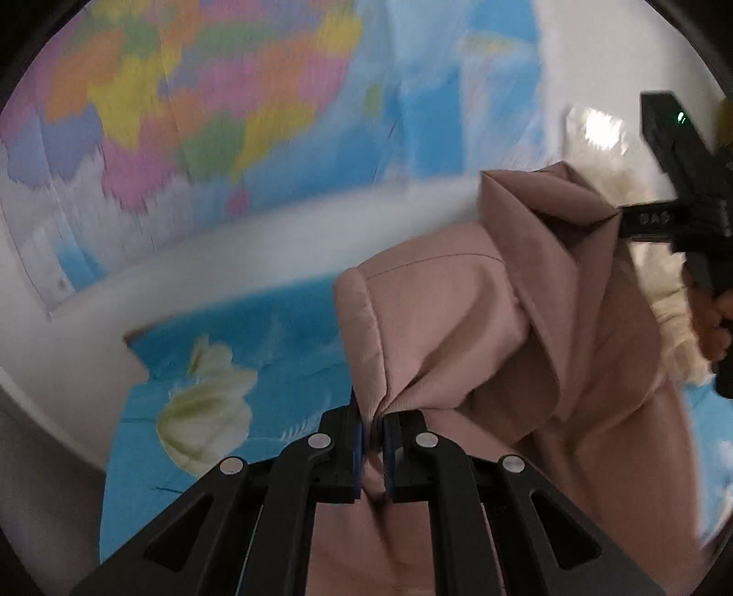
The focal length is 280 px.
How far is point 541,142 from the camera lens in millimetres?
250

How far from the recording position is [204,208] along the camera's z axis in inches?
9.57

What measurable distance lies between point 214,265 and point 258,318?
8.7 centimetres

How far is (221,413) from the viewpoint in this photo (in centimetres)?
27.9

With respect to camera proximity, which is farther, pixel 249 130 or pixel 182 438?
pixel 182 438

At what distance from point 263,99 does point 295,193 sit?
105mm

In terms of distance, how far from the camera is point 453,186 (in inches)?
10.98

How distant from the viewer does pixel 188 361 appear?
0.328m

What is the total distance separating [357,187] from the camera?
265 millimetres

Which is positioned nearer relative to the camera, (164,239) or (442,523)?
(442,523)

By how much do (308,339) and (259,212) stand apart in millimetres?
163

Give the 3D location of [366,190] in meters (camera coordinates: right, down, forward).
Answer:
(-0.002, -0.128, 0.268)

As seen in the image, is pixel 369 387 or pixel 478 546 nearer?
pixel 478 546

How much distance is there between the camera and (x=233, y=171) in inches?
8.96

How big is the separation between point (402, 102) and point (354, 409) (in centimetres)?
26.8

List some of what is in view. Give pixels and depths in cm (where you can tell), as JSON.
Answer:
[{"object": "large dusty-pink garment", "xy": [495, 330]}, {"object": "colourful wall map", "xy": [206, 106], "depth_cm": 17.6}, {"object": "blue bedsheet", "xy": [284, 349], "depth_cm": 34.1}]

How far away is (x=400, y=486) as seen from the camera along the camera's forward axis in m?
0.063

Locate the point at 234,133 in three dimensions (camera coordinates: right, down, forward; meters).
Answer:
(-0.126, -0.172, 0.203)
